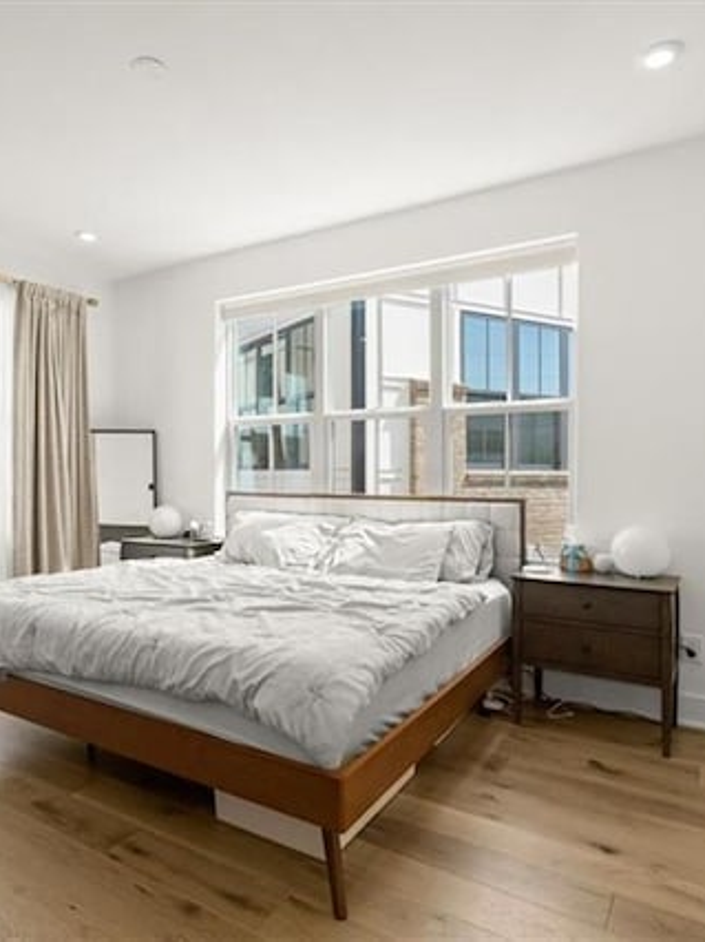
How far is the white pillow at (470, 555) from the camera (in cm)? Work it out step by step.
Edges: (468, 519), (468, 583)
Physical size ≈ 31.9 cm
Apparent size = 583 - 519 = 64 px
Focal length ≈ 660 px
Depth = focal length × physical size / apparent size = 660 × 31.9 / 64 = 329.0 cm
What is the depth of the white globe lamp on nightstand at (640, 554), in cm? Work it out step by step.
Edges: (609, 552), (671, 552)
Physical size ≈ 27.8 cm
Apparent size = 671 - 609 = 62 px
Depth = focal length × physical size / apparent size = 660 × 27.8 / 62 = 295.9 cm
